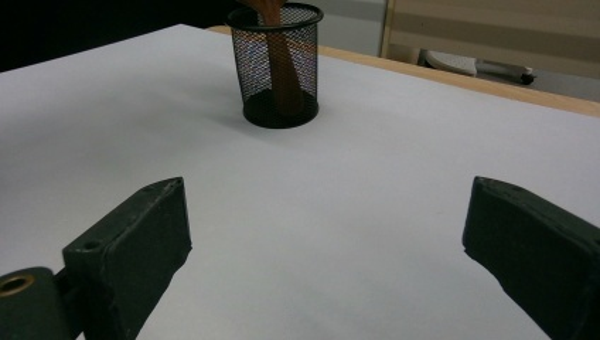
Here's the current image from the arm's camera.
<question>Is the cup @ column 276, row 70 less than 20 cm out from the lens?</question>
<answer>No</answer>
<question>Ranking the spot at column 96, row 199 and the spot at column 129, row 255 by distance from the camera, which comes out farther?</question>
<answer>The spot at column 96, row 199</answer>
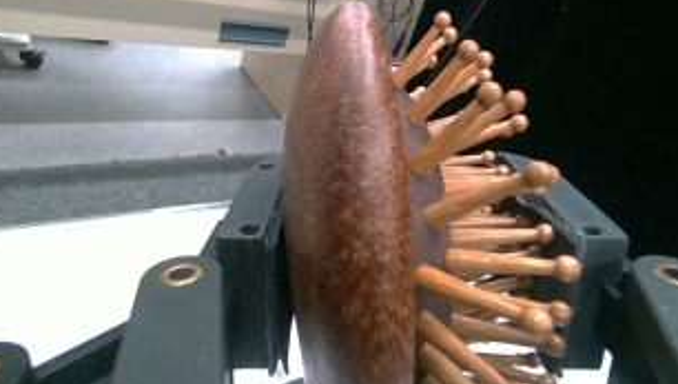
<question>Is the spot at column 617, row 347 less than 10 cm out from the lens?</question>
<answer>Yes</answer>
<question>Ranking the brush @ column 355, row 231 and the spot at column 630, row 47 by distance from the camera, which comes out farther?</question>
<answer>The spot at column 630, row 47</answer>
